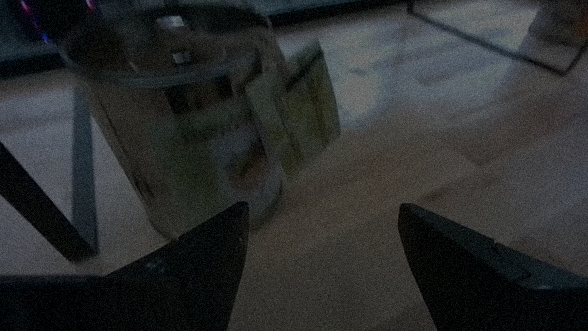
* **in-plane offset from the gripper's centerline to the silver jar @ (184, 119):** left 4.9 cm, then up 3.6 cm
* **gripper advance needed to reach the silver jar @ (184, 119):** 0.6 cm
